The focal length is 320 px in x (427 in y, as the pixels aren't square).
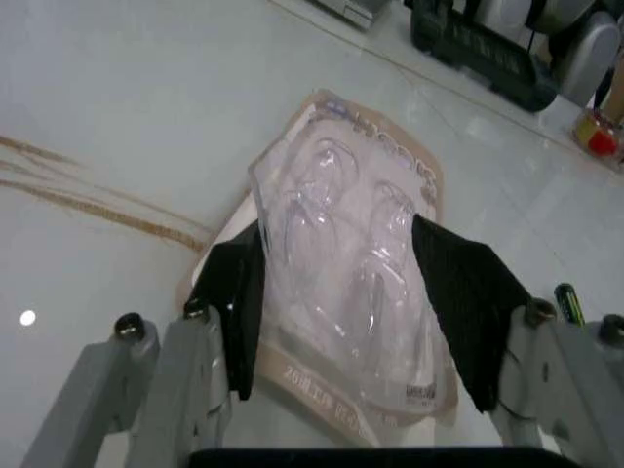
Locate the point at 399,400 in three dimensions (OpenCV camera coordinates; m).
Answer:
(0.038, 0.052, 0.131)

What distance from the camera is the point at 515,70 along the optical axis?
0.419 metres

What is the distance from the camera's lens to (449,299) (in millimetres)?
112

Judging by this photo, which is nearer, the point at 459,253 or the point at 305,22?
the point at 459,253

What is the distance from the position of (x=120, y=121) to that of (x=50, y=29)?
82mm

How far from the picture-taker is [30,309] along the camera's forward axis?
10.3 centimetres

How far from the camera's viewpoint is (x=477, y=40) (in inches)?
17.17

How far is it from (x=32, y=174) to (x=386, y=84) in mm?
285

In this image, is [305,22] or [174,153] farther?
[305,22]

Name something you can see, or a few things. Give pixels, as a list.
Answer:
- clear wrapper (346,293)

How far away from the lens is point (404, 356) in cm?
13.9

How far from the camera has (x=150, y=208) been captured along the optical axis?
141 millimetres

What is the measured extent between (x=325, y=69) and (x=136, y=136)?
180mm

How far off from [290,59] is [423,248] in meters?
0.197

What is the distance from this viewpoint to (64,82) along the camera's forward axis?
6.71 inches

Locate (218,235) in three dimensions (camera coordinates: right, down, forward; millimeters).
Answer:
(-40, 0, 140)

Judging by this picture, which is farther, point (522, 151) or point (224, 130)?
point (522, 151)

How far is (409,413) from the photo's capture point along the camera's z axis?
129mm
